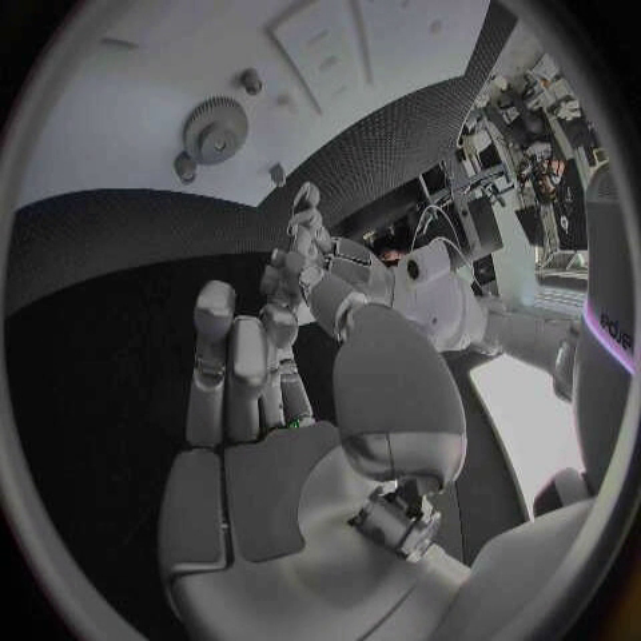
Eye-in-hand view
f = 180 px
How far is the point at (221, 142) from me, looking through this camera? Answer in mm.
It's about 115 mm away.
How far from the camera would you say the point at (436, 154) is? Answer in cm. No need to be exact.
36 cm from the camera.
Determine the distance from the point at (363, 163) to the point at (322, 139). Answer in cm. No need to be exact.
That's roughly 16 cm.
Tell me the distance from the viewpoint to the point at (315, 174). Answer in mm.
Roughly 289 mm from the viewpoint.
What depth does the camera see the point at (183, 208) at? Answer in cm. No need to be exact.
It's 18 cm away.
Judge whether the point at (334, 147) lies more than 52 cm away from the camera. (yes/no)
No.
